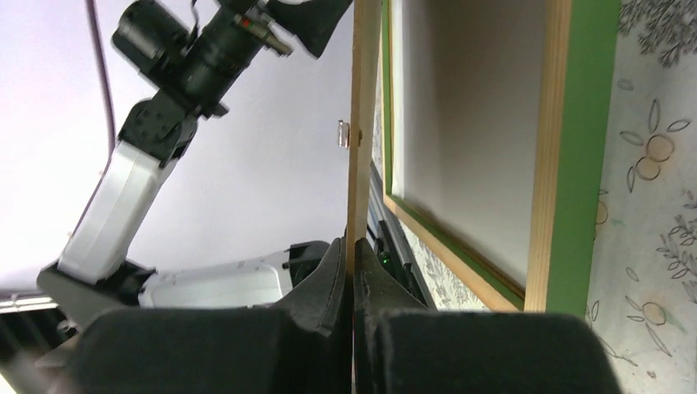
(1) Tell me if the spot at (320, 65) is beyond 30 centimetres from the camera. Yes or no?
Solution: yes
(2) Distance of the spot at (320, 65) relative to the spot at (607, 316)? I need it in cm. A rough figure will do.
Solution: 61 centimetres
(3) Guess how far the spot at (607, 316) is from the lens. I need it in cm. A rough figure will do.
Solution: 15 centimetres
